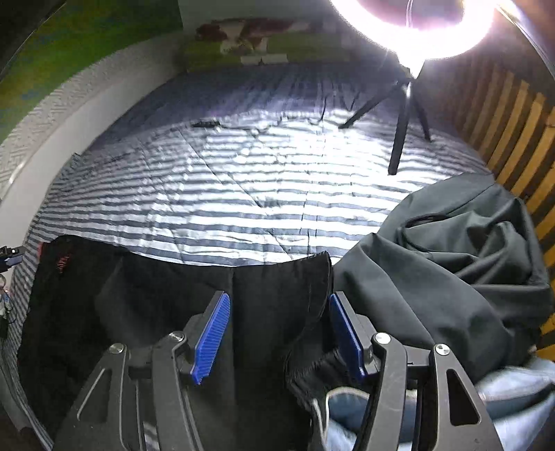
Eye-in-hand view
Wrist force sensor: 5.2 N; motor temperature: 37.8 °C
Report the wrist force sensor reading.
5.2 N
Which lies at the greater depth: the tripod at (402,115) or the crumpled dark grey garment at (451,260)?
the tripod
How much distance separates the camera from the spot at pixel (206,183)? No need to be exact.
about 30 cm
Compute the depth of the spot at pixel (325,278) in camera coordinates. No need to be exact.
about 19 cm
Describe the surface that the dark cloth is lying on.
The dark cloth is lying on a surface covered with striped blue and white fabric.
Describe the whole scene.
A gripper with blue-tipped fingers is held over dark pieces of cloth lying on a blue and white striped fabric surface. A lit ring light on a small black tripod stands at the back, and crumpled dark grey cloth is piled on the right.
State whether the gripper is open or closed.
The gripper is open, with a wide gap between its two blue-tipped fingers.
